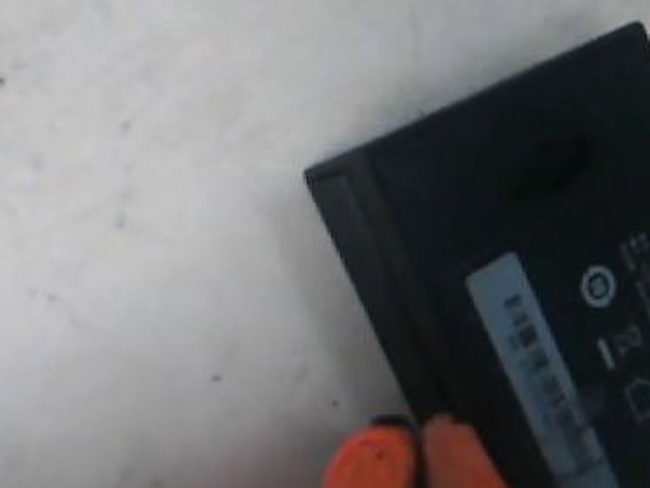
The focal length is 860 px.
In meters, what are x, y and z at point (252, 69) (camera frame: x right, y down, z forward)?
(-0.011, -0.026, 0.131)

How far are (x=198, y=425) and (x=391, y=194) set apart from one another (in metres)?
0.04

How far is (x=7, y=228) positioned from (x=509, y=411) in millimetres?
70

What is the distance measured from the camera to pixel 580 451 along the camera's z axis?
11.7cm

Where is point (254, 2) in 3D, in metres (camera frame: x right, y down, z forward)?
(-0.010, -0.036, 0.132)

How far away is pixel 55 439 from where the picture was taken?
0.12m

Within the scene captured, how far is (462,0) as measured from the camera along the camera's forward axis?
0.14 m

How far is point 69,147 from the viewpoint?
0.397 feet

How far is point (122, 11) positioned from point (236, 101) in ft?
0.06

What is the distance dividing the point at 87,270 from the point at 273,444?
3.6cm

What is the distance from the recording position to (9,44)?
0.12 meters

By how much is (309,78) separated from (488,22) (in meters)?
0.04

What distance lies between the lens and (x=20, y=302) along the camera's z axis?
0.12 meters

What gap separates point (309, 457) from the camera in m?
0.13

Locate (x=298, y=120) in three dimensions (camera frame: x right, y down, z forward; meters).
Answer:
(-0.004, -0.019, 0.133)

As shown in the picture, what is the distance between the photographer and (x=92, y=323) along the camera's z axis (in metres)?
0.12

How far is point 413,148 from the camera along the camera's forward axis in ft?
0.37

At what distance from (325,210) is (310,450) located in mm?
36
